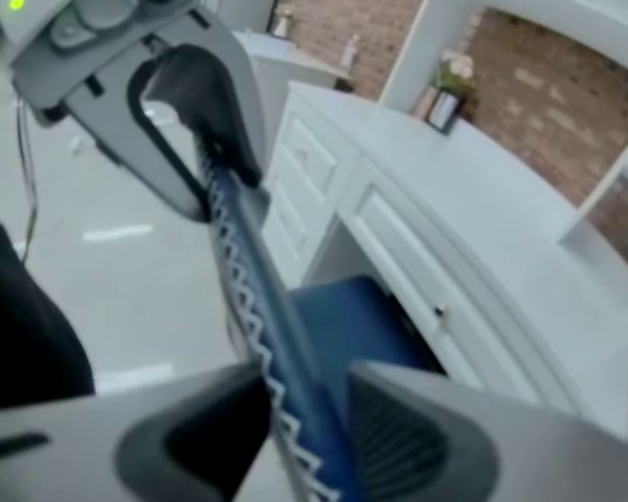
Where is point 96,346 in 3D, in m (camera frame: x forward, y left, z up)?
(0.700, 0.735, -0.332)

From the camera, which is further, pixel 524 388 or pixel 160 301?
pixel 160 301

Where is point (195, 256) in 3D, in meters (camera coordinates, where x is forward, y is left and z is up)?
(1.078, 0.522, -0.026)

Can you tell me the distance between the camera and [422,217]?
0.390 m

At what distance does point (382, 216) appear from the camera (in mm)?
461

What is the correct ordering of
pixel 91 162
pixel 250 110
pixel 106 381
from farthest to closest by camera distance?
pixel 91 162 > pixel 106 381 > pixel 250 110

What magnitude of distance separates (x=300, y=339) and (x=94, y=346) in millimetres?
987

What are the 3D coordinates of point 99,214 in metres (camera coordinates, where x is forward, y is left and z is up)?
(1.020, 1.025, 0.165)

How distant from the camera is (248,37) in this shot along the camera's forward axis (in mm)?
1353

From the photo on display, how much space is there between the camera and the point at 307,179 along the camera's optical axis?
2.200ft

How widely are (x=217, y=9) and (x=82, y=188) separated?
1.974 meters

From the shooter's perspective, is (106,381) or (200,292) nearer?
(106,381)

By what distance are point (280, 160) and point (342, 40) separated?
1.182m

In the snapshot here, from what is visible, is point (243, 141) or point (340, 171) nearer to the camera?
point (243, 141)

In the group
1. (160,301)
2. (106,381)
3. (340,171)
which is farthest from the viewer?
(160,301)

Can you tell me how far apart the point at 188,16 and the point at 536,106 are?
3.384 feet

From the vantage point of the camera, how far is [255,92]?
145mm

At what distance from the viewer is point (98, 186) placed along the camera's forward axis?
1110 mm

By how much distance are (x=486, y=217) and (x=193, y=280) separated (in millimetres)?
1009

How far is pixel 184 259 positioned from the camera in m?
1.045

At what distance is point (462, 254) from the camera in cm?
34.0

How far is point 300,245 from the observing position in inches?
29.57

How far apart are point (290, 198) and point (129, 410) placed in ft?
2.449
